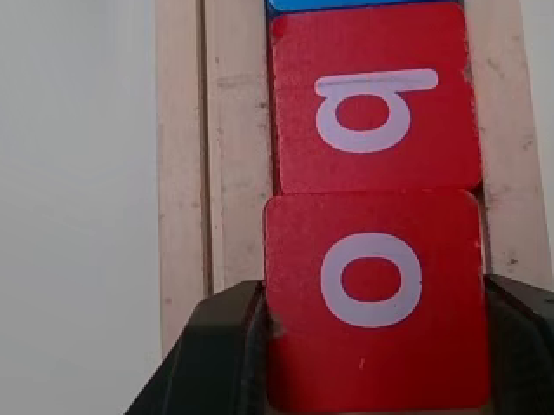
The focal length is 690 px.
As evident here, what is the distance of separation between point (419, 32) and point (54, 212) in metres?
0.076

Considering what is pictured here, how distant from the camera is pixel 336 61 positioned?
0.104 m

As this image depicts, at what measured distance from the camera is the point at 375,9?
106mm

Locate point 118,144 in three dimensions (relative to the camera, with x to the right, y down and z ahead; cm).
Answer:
(-3.1, -1.2, 13.6)

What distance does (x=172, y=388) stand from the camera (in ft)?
0.229

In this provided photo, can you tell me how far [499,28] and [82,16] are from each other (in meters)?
0.082

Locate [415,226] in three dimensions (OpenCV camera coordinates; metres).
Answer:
(0.018, 0.003, 0.090)

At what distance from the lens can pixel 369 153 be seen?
0.333 ft

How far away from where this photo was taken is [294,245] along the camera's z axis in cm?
9.2

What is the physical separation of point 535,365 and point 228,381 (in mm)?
34

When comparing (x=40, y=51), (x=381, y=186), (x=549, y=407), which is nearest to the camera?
(x=549, y=407)

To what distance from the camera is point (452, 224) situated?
90 millimetres

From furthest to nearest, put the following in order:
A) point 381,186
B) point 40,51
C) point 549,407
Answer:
1. point 40,51
2. point 381,186
3. point 549,407

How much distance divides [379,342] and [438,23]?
0.163 feet

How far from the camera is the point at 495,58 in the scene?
0.356 feet

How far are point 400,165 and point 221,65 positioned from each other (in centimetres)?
3.4

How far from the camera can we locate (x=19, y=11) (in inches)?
5.65

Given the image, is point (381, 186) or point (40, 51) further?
point (40, 51)

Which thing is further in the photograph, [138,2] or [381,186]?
[138,2]

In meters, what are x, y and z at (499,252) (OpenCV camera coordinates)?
(0.034, 0.007, 0.102)

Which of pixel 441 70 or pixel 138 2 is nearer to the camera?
pixel 441 70

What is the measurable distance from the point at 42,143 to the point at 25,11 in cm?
2.9

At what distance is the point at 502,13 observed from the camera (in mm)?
110
